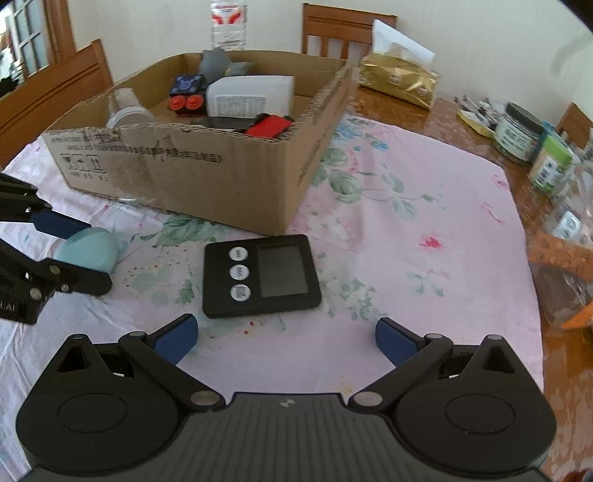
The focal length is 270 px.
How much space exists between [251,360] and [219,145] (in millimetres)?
115

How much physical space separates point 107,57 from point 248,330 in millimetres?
2048

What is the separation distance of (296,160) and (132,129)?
4.16 inches

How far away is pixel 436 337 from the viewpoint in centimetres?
8.7

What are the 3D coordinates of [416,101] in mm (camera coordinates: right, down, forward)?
(206, -246, 359)

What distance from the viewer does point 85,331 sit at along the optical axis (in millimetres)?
141

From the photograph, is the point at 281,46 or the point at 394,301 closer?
the point at 394,301

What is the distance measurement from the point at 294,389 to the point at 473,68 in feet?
4.390

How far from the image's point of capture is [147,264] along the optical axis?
174 mm

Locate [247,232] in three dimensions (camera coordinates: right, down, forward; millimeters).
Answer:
(-28, -15, 190)

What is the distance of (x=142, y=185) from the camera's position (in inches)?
7.13

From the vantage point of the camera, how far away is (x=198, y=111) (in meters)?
0.259

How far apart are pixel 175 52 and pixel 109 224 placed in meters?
1.488

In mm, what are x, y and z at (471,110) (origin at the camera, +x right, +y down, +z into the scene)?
(347, -272, 381)

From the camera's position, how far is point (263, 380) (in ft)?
0.435

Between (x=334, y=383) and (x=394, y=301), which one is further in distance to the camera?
(x=394, y=301)

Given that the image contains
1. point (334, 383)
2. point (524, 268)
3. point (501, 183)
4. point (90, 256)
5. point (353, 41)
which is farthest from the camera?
point (353, 41)

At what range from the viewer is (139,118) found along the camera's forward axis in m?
0.197

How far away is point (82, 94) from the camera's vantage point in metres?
0.450

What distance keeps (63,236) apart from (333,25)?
1.178 m

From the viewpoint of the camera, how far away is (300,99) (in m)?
0.315

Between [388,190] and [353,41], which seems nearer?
[388,190]

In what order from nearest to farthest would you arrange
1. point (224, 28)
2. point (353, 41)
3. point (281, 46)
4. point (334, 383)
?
point (334, 383)
point (224, 28)
point (353, 41)
point (281, 46)
